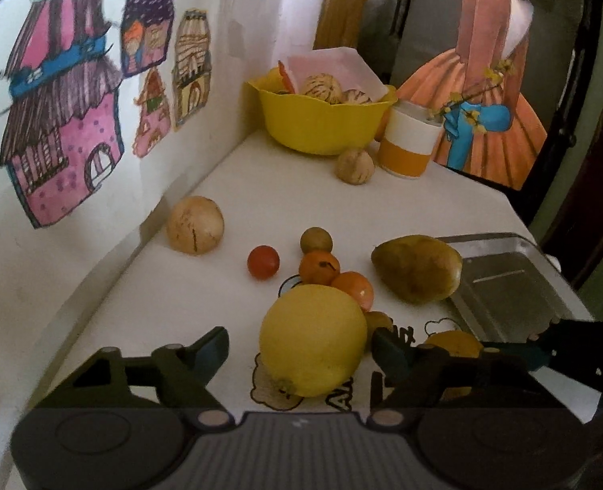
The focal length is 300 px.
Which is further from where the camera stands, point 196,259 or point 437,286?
point 196,259

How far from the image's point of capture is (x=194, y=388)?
0.07m

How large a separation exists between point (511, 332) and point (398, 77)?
2.183 ft

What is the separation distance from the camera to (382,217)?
1.033ft

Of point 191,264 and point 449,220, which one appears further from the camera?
point 449,220

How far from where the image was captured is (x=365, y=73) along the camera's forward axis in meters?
0.39

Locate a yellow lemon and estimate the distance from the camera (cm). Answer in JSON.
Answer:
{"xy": [312, 340], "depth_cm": 12.2}

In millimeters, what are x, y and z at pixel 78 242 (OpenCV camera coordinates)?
(-122, -3, 129)

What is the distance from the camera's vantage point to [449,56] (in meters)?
0.58

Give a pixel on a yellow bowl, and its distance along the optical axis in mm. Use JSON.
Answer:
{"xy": [322, 122], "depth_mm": 342}

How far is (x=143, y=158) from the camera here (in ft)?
0.56

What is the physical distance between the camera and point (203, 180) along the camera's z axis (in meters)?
0.31

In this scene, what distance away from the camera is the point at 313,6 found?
0.39 metres

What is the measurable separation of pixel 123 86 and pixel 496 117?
91.3 centimetres

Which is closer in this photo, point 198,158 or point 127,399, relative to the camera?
point 127,399

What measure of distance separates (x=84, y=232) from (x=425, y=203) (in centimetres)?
37.1

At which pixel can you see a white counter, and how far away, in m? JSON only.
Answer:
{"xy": [186, 302], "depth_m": 0.186}

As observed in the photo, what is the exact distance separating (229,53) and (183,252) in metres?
0.23

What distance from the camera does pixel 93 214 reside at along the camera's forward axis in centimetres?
13.7

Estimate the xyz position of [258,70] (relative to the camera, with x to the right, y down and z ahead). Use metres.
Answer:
(-0.064, -0.266, 0.392)
